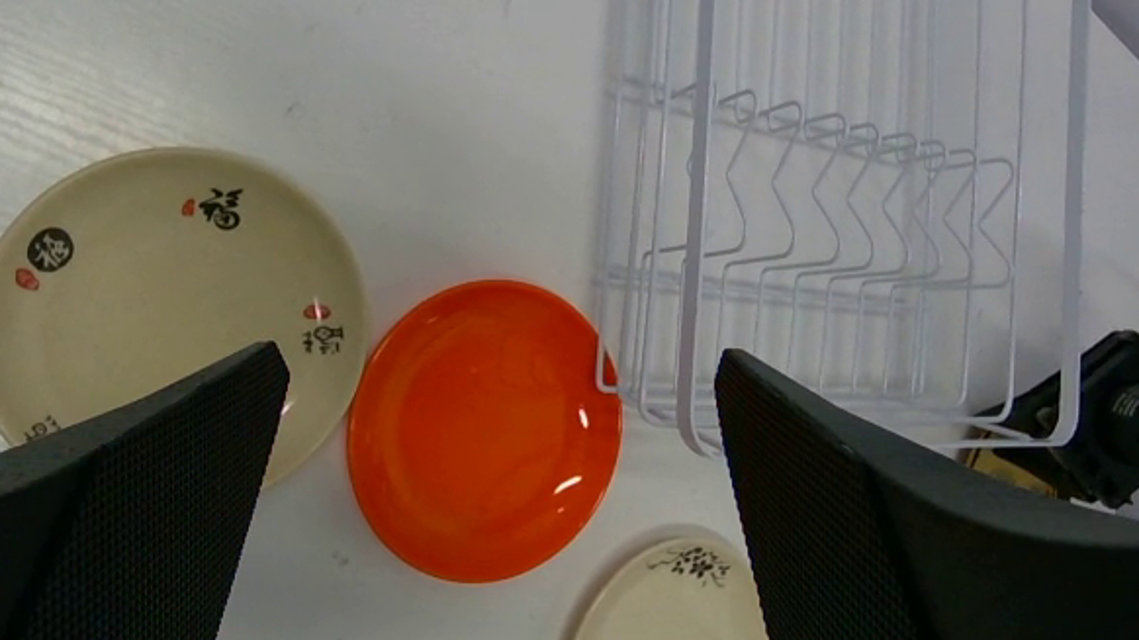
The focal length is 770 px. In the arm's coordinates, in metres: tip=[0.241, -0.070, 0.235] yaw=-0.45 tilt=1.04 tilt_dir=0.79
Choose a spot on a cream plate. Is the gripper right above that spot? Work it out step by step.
Cream plate: at (161, 261)
Where the gripper would land: (275, 338)
Error right in the image ≈ -0.048 m
Error up in the image ≈ 0.032 m
Image right, in the arm's axes = (cos(yaw), sin(yaw)) = (cos(-0.45), sin(-0.45)) = (0.900, -0.435)
Image up, in the arm's axes = (-sin(yaw), cos(yaw)) = (0.435, 0.900)
Move = error right × image right + error up × image up = -0.048 × (0.900, -0.435) + 0.032 × (0.435, 0.900) = (-0.029, 0.050) m
New position = tip + move = (0.241, -0.070) + (-0.029, 0.050) = (0.212, -0.020) m
Length of the move = √((-0.029)² + 0.050²) = 0.058 m
Lined up (within 0.02 m)? 0.058 ≥ 0.02, so no
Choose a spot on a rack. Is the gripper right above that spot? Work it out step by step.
Rack: at (826, 69)
Where the gripper would land: (275, 338)
Error right in the image ≈ 0.349 m
Error up in the image ≈ 0.182 m
Image right, in the arm's axes = (cos(yaw), sin(yaw)) = (cos(-0.45), sin(-0.45)) = (0.900, -0.435)
Image up, in the arm's axes = (-sin(yaw), cos(yaw)) = (0.435, 0.900)
Move = error right × image right + error up × image up = 0.349 × (0.900, -0.435) + 0.182 × (0.435, 0.900) = (0.393, 0.012) m
New position = tip + move = (0.241, -0.070) + (0.393, 0.012) = (0.634, -0.058) m
Length of the move = √(0.393² + 0.012²) = 0.393 m
Lined up (within 0.02 m)? 0.393 ≥ 0.02, so no
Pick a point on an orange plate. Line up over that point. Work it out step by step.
Orange plate: at (482, 447)
Where the gripper would land: (275, 338)
Error right in the image ≈ 0.103 m
Error up in the image ≈ -0.054 m
Image right, in the arm's axes = (cos(yaw), sin(yaw)) = (cos(-0.45), sin(-0.45)) = (0.900, -0.435)
Image up, in the arm's axes = (-sin(yaw), cos(yaw)) = (0.435, 0.900)
Move = error right × image right + error up × image up = 0.103 × (0.900, -0.435) + (-0.054) × (0.435, 0.900) = (0.069, -0.093) m
New position = tip + move = (0.241, -0.070) + (0.069, -0.093) = (0.310, -0.163) m
Length of the move = √(0.069² + (-0.093)²) = 0.116 m
Lined up before moving (within 0.02 m)? 0.116 ≥ 0.02, so no
